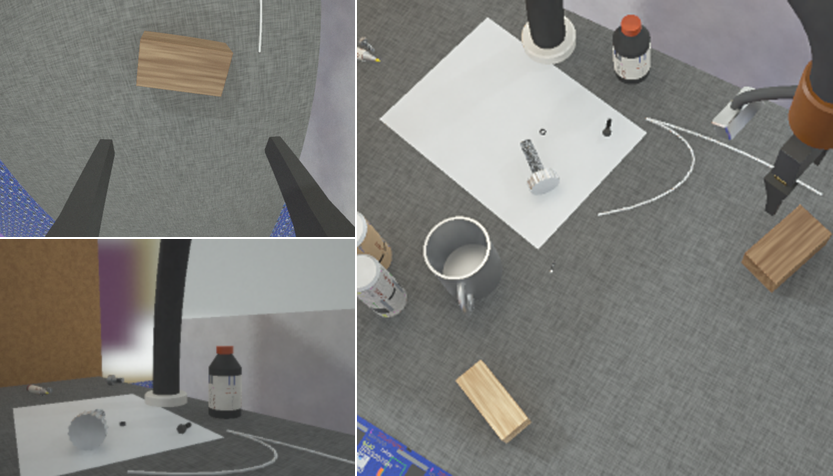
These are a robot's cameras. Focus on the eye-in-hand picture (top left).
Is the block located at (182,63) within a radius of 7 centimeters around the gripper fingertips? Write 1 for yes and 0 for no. 0
